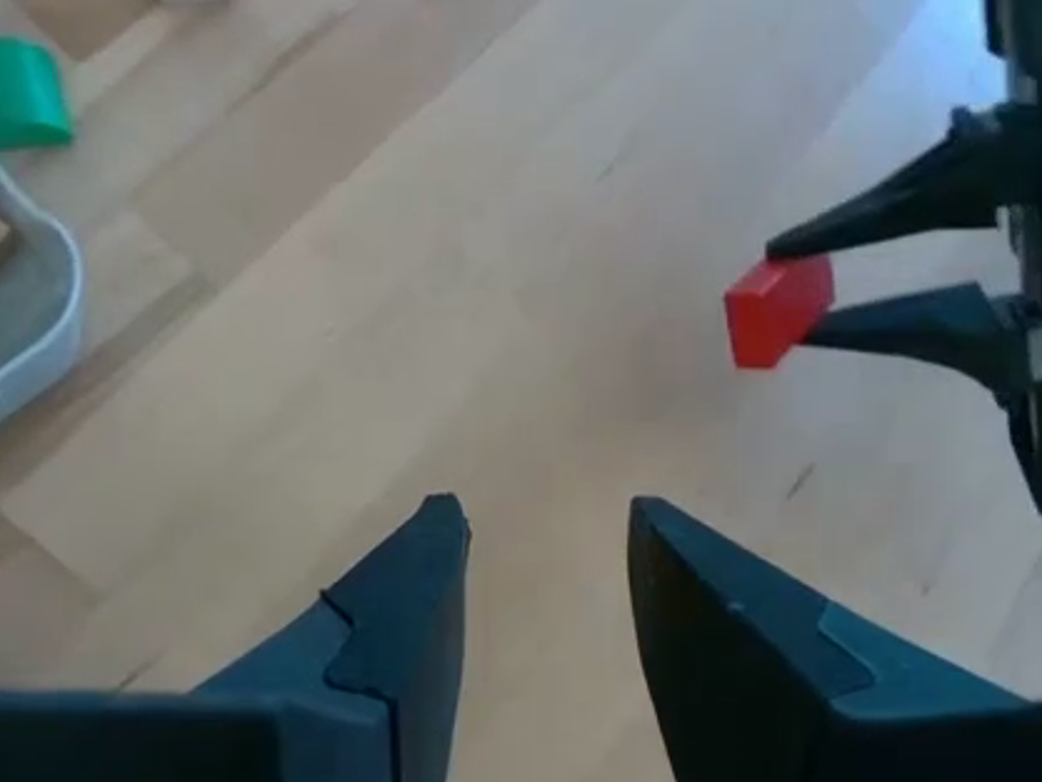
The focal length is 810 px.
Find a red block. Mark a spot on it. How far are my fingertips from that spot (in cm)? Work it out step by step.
Where the fingertips would meet: pixel (540, 542), depth ≈ 11.0 cm
Red block: pixel (783, 296), depth ≈ 29.3 cm
Ahead = object depth − fingertip depth = 29.3 − 11.0 = 18.3 cm
Right of the fingertips ≈ 10.5 cm
Down from the fingertips ≈ -5.7 cm
Total distance = √(ahead² + right² + down²) = √(18.3² + 10.5² + (-5.7)²) = 21.9 cm
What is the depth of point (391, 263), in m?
0.324
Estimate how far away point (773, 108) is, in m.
0.403
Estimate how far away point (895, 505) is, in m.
0.399
